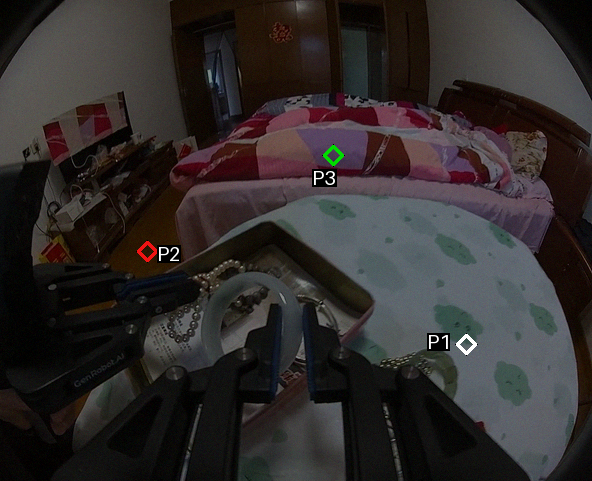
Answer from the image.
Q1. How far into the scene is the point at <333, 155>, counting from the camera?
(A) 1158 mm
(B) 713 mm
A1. (B) 713 mm

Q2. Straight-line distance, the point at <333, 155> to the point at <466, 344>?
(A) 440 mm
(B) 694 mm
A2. (B) 694 mm

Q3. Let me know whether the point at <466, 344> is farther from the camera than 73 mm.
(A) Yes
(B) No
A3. (A) Yes

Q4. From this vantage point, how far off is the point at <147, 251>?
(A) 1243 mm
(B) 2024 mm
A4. (A) 1243 mm

